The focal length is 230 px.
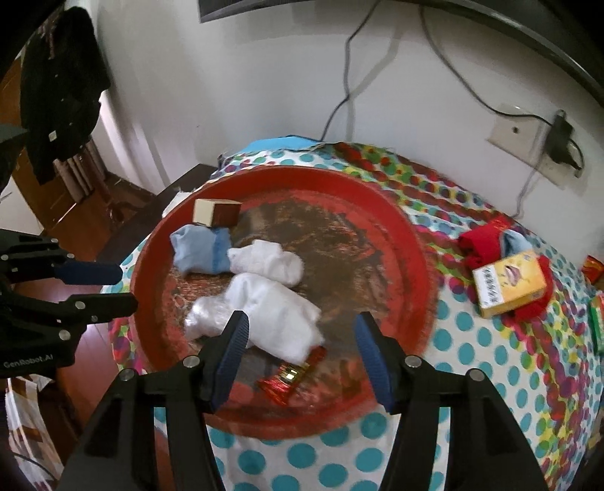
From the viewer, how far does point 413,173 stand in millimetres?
355

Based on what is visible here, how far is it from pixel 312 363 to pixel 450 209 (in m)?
0.315

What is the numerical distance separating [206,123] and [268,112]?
10.08 inches

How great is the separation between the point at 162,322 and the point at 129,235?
1.519 feet

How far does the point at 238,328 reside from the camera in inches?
4.02

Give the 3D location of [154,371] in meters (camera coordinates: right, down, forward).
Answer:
(-0.122, 0.096, 0.149)

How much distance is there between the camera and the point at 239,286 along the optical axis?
0.585 feet

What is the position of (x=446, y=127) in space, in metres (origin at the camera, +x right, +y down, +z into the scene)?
(0.241, -0.213, 0.286)

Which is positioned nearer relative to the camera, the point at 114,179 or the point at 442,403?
the point at 442,403

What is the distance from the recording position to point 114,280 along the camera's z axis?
14.1cm

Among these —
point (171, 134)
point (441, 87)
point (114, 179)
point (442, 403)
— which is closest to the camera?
point (442, 403)

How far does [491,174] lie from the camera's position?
0.936 feet

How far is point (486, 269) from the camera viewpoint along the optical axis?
0.670 feet

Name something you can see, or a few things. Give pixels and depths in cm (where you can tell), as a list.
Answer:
- big round red tray [415, 242]: 23.4 cm
- red sock [487, 246]: 22.4 cm
- yellow box [513, 283]
- small box [215, 212]: 25.1 cm
- blue sock [200, 249]: 23.6 cm
- clear plastic bag [208, 321]

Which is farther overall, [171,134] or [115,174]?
[115,174]

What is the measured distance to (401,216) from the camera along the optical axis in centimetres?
25.4

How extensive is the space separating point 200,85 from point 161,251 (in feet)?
1.741

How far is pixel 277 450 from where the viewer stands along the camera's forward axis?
0.145 m
